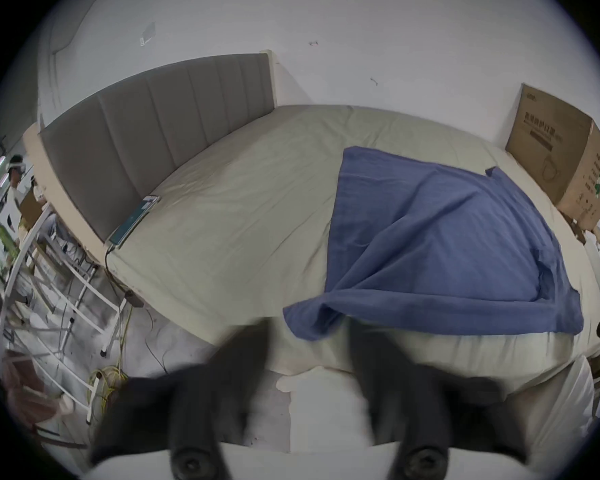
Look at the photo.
Prompt: Give me the direct distance from point (397, 268) to point (323, 148).
A) 19.6 centimeters B) 27.7 centimeters C) 39.1 centimeters
Response: C)

Prompt: Measure how far point (271, 304) and point (306, 276) are from each other.
A) 3.0 centimeters B) 9.9 centimeters C) 5.5 centimeters
Response: C)

Prompt: Estimate the distance from the camera to point (271, 304).
A) 36.8 centimeters B) 21.3 centimeters
Response: B)

Prompt: Which sits further from the lens, point (323, 148) or point (427, 318)?
A) point (323, 148) B) point (427, 318)
Response: A)

Prompt: Is point (306, 276) at a shallower depth than point (355, 165)?
A) No B) Yes
Response: B)

Prompt: What is the depth value of point (397, 268)?
A) 22.3 centimeters B) 11.6 centimeters C) 6.0 centimeters D) 3.1 centimeters
Response: A)

